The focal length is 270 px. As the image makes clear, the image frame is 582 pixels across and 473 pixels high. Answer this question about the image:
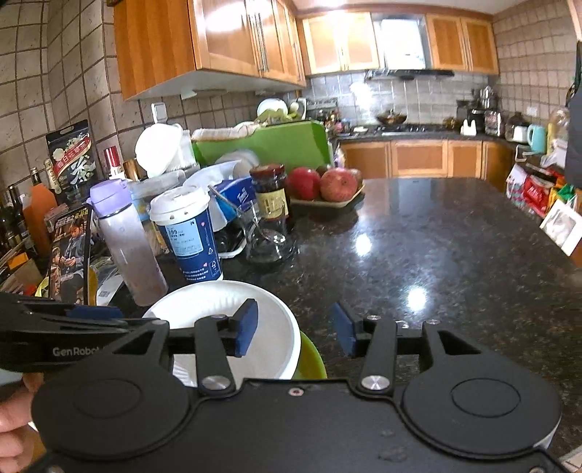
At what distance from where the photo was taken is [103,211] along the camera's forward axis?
0.970ft

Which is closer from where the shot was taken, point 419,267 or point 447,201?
point 419,267

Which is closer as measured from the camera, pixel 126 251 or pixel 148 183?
pixel 126 251

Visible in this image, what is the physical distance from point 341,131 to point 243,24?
1870 mm

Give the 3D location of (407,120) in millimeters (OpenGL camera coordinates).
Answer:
(1265, 1374, -2774)

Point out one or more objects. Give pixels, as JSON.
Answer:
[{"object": "white bowl", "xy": [227, 310]}]

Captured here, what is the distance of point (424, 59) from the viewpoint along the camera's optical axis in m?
2.119

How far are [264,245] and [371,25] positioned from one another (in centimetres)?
281.9

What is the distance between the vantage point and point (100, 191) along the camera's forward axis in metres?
0.289

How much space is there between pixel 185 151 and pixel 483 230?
62.1cm

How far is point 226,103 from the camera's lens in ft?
5.080

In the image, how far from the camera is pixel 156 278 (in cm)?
37.4

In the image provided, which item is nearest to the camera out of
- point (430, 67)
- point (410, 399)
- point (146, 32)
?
point (410, 399)

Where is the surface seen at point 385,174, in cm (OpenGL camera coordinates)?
(86.4, 64.1, -257.2)

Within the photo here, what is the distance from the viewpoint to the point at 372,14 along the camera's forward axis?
199.5 cm

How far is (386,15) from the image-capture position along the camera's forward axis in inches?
77.88

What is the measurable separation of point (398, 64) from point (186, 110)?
88.02 inches

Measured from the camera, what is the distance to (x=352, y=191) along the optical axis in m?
0.574
